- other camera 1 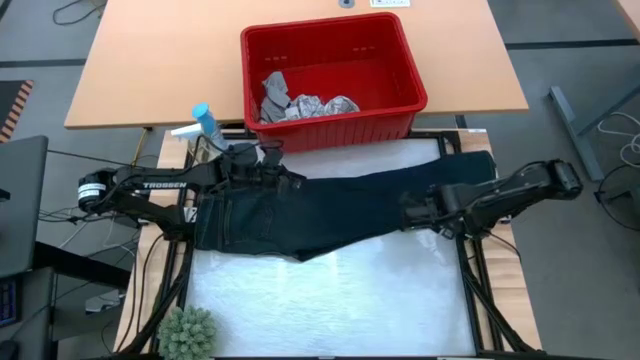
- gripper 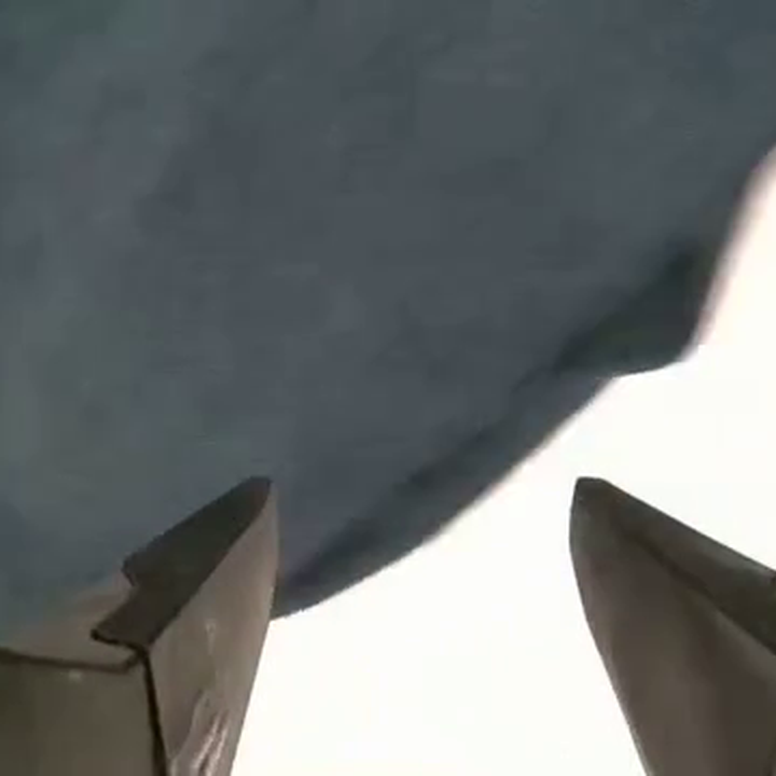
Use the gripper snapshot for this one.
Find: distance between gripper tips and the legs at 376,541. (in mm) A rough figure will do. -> 83mm
